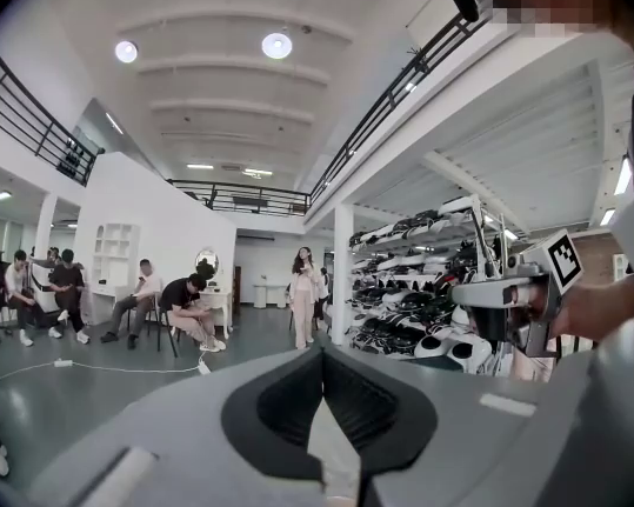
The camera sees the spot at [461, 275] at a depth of 104 centimeters.
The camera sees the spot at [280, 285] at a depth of 577 centimeters.
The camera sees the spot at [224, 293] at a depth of 285 centimeters.
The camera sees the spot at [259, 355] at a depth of 223 centimeters.
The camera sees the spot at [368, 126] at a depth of 262 centimeters.
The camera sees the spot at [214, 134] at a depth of 549 centimeters.
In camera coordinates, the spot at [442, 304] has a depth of 131 centimeters.
